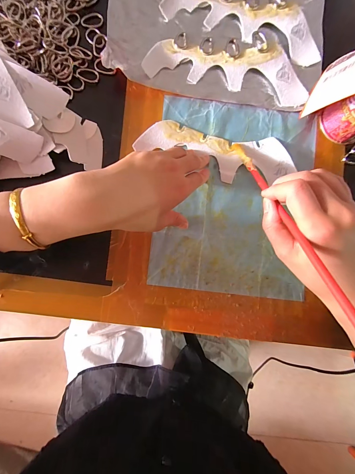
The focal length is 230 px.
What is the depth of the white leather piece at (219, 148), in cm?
29.7
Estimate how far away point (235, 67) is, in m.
0.306
